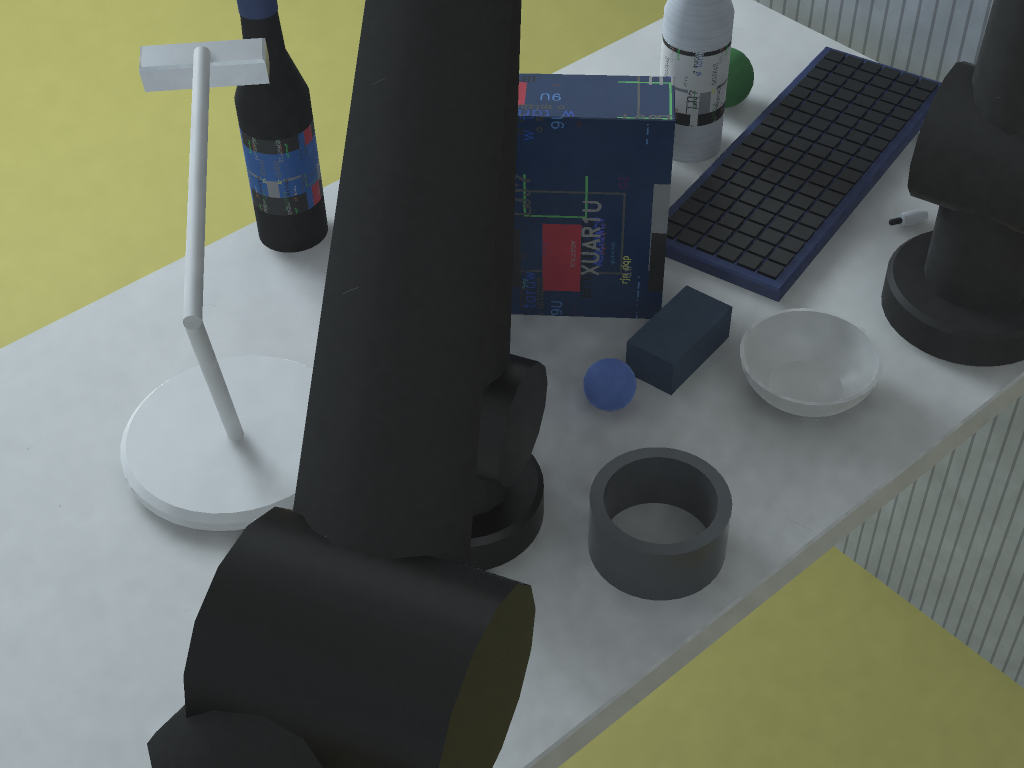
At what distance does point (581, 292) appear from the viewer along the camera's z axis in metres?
1.129

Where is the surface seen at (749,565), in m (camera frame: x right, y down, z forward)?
(0.161, 0.123, 0.965)

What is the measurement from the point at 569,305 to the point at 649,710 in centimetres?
77.0

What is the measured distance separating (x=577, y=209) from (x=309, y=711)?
677 millimetres

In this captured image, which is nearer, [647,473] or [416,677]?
[416,677]

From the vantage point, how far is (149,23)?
9.591 ft

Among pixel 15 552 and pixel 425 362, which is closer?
pixel 425 362

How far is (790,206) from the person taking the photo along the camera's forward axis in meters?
1.218

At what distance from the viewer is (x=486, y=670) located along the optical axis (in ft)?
1.500

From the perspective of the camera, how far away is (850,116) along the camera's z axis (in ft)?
4.307

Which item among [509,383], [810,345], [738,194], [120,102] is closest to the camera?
[509,383]

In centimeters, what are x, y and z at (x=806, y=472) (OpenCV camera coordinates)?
(21.2, 6.4, 102.4)

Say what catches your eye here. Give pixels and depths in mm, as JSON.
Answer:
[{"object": "block", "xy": [678, 339], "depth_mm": 1080}, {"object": "bottle", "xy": [280, 141], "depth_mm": 1134}]

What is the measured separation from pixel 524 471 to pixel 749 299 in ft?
0.940

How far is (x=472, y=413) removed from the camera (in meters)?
0.516

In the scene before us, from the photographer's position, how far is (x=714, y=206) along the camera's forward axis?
1.222m

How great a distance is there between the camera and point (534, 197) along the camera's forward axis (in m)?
1.066
